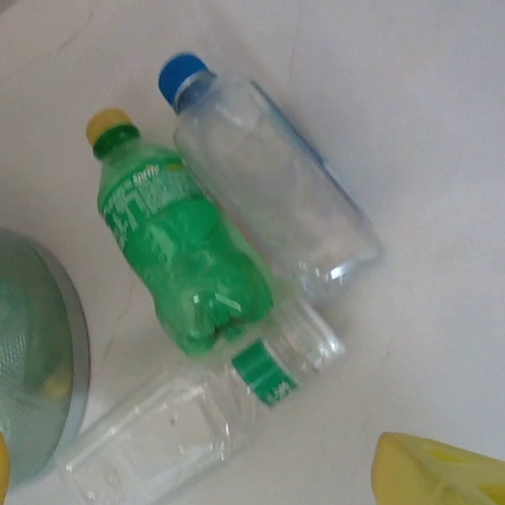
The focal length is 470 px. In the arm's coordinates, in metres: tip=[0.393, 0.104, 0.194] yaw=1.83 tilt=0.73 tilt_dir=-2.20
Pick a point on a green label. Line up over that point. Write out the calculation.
Green label: pixel (264, 373)
Spot straight below the gripper: (353, 374)
Offset right in the image ~ -0.034 m
Offset up in the image ~ 0.003 m
Image right, in the arm's axes = (cos(yaw), sin(yaw)) = (cos(1.83), sin(1.83)) = (-0.256, 0.967)
Image up, in the arm's axes = (-sin(yaw), cos(yaw)) = (-0.967, -0.256)
Move = offset right * image right + offset up * image up = -0.034 * (-0.256, 0.967) + 0.003 * (-0.967, -0.256) = (0.006, -0.034) m
Goal = tip + move = (0.393, 0.104) + (0.006, -0.034) = (0.399, 0.070) m
Length of the move = sqrt(0.006**2 + (-0.034)**2) = 0.035 m
Lined up before moving (within 0.02 m)? 0.035 >= 0.02, so no
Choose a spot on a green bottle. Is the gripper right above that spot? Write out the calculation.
Green bottle: pixel (184, 256)
Spot straight below the gripper: (353, 374)
Offset right in the image ~ -0.074 m
Offset up in the image ~ 0.061 m
Image right, in the arm's axes = (cos(yaw), sin(yaw)) = (cos(1.83), sin(1.83)) = (-0.256, 0.967)
Image up, in the arm's axes = (-sin(yaw), cos(yaw)) = (-0.967, -0.256)
Move = offset right * image right + offset up * image up = -0.074 * (-0.256, 0.967) + 0.061 * (-0.967, -0.256) = (-0.040, -0.087) m
Goal = tip + move = (0.393, 0.104) + (-0.040, -0.087) = (0.353, 0.017) m
Length of the move = sqrt((-0.040)**2 + (-0.087)**2) = 0.096 m
Lined up (within 0.02 m)? 0.096 >= 0.02, so no
